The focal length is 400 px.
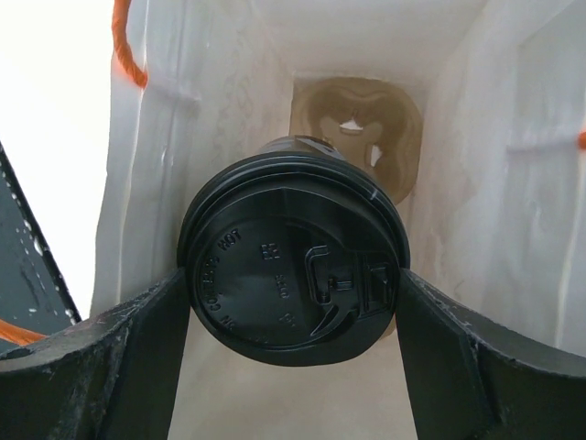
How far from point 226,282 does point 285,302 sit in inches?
0.88

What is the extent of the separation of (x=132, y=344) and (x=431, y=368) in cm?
7.6

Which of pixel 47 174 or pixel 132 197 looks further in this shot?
pixel 47 174

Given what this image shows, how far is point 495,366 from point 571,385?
21 millimetres

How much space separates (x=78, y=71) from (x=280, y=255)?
0.898 ft

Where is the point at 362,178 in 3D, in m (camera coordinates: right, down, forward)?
(0.024, -0.014, 0.136)

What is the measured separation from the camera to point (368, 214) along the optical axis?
0.434ft

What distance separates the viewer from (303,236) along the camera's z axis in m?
0.134

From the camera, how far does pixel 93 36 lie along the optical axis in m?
0.315

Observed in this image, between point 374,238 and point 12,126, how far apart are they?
30.6cm

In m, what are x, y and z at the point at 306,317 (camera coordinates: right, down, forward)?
(0.005, 0.036, 0.147)

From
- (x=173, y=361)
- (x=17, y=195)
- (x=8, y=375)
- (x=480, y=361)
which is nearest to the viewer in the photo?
(x=8, y=375)

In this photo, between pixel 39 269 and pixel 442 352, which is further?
pixel 39 269

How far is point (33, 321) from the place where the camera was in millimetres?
319

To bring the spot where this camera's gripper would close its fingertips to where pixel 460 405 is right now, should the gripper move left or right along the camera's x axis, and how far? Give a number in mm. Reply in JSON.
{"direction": "right", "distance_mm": 36}

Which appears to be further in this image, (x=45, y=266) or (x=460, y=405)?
(x=45, y=266)

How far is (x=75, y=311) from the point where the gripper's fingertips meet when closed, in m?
0.259

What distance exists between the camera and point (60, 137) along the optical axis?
1.033 feet

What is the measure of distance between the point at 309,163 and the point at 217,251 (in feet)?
0.142

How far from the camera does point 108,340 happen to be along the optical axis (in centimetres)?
8.3

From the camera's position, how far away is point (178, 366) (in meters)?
0.126

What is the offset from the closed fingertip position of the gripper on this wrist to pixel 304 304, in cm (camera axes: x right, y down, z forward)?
(0.4, 1.0, -0.4)

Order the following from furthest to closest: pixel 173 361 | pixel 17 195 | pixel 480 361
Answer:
pixel 17 195, pixel 173 361, pixel 480 361

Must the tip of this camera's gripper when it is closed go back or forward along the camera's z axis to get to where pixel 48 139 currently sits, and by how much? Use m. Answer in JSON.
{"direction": "forward", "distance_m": 0.164}

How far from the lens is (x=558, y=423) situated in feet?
0.177

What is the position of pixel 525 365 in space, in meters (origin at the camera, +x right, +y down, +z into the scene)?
(0.039, 0.024, 0.064)

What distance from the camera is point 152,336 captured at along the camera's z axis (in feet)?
0.341
